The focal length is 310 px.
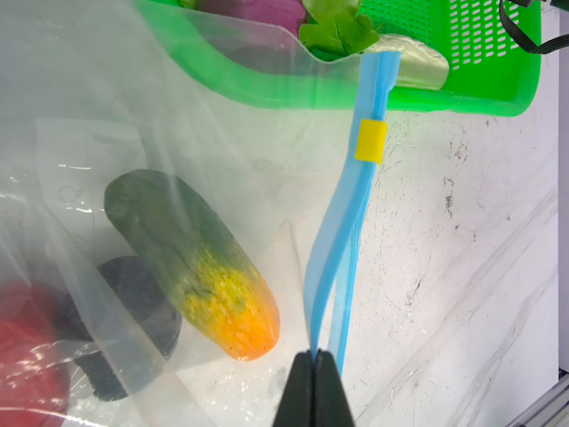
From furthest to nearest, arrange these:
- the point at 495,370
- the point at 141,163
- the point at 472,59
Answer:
the point at 495,370 → the point at 472,59 → the point at 141,163

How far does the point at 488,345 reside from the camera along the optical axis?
1.414ft

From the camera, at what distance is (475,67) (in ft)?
1.031

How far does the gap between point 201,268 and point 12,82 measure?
0.467 ft

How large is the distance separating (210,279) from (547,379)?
67.0 centimetres

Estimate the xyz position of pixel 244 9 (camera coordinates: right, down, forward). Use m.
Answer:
(-0.022, -0.110, 0.175)

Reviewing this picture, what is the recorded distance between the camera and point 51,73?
0.191m

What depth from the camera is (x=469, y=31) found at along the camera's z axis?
31.6cm

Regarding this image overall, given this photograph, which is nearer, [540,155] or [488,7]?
[488,7]

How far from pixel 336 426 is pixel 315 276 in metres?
0.051

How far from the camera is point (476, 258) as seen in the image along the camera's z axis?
1.344ft

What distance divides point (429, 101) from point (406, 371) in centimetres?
28.2

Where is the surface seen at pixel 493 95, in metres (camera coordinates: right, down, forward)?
(0.219, -0.116, 0.296)

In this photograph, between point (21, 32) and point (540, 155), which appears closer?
point (21, 32)

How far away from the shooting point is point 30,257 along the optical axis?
0.191 meters

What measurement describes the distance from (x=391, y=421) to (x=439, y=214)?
226mm

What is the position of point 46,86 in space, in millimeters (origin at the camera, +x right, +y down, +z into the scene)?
(-137, -70, 191)

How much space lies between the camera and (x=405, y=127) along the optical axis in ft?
1.090

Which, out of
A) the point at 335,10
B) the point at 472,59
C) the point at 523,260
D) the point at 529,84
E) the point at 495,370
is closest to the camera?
the point at 335,10

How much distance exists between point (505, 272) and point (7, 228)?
56.5cm

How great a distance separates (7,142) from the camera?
0.185m

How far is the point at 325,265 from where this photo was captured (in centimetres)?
10.9

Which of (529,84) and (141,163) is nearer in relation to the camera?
(141,163)
